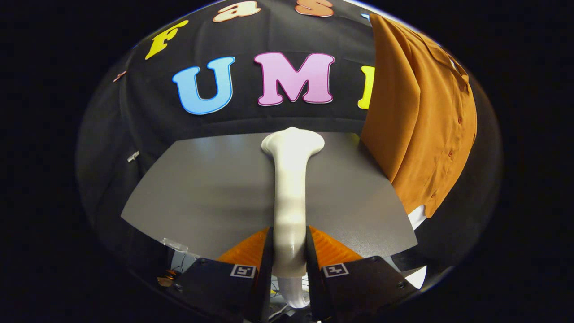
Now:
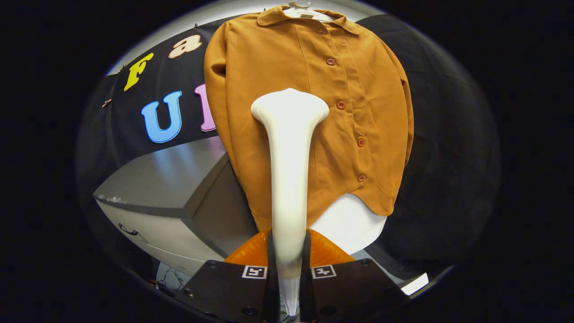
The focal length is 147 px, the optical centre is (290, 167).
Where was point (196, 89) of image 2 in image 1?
[257, 58]
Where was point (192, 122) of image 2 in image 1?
[247, 93]
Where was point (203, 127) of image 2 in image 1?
[262, 101]
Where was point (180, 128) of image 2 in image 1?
[231, 98]
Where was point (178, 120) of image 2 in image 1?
[228, 89]
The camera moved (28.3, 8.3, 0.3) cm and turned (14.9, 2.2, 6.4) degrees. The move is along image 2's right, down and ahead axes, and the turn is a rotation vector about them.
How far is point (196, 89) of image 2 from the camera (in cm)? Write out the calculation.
Match in image 1: (257, 58)
Lens distortion: too large to triangulate
Depth by eye: about 55.8 cm
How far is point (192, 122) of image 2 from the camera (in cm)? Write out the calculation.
Match in image 1: (247, 93)
Lens distortion: too large to triangulate
Depth by eye: about 63.3 cm
